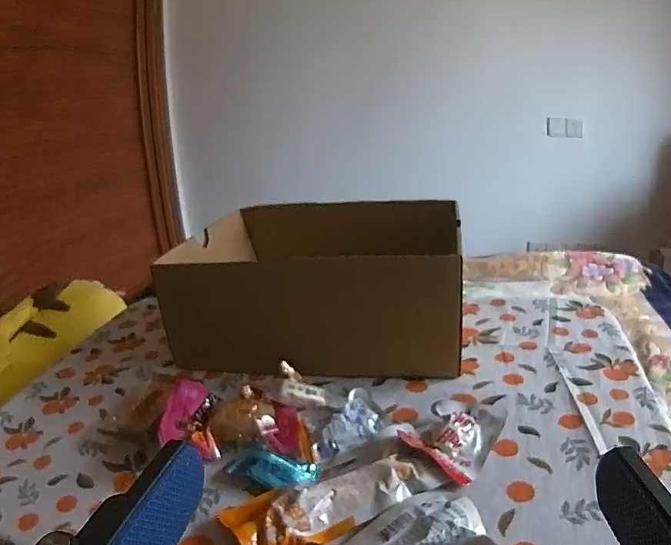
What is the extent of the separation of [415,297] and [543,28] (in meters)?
1.969

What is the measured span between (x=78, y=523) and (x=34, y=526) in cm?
4.4

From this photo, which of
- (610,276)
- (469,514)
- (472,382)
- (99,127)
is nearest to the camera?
(469,514)

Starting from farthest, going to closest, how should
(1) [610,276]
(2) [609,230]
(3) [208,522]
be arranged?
(2) [609,230]
(1) [610,276]
(3) [208,522]

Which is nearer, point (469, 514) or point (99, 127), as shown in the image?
point (469, 514)

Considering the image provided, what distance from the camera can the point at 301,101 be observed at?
217.9cm

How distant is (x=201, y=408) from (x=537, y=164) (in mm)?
2028

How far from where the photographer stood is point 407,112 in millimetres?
2077

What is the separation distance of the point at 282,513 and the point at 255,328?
0.686 ft

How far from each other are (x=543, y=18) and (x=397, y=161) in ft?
3.198

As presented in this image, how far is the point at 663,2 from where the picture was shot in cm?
155.6

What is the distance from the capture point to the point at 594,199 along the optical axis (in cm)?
197.5

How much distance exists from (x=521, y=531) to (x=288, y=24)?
229.0 centimetres

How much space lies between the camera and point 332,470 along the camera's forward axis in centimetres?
32.0

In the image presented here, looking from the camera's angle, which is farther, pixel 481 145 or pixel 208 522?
pixel 481 145

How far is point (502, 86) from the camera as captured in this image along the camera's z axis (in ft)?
6.316

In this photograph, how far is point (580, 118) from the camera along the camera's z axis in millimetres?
1874

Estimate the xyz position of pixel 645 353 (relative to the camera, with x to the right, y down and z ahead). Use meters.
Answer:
(0.646, 0.163, 0.831)

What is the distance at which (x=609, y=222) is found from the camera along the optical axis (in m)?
1.988

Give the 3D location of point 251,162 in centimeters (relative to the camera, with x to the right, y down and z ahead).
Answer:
(-43.4, -55.5, 234.2)

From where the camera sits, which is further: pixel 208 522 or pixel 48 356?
pixel 48 356

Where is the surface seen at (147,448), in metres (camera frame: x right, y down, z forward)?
(-0.168, 0.148, 0.370)

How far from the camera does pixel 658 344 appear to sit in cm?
85.3
